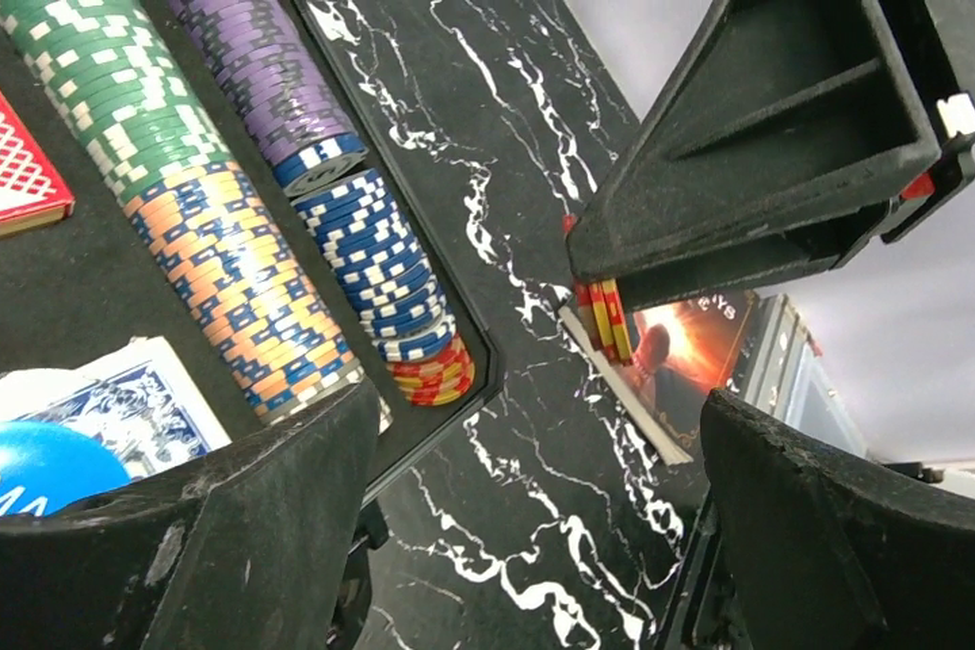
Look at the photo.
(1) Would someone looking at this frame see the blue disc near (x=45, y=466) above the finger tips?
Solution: No.
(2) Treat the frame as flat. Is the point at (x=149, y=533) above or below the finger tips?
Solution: Below.
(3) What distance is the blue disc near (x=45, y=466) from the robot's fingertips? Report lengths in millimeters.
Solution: 116 mm.
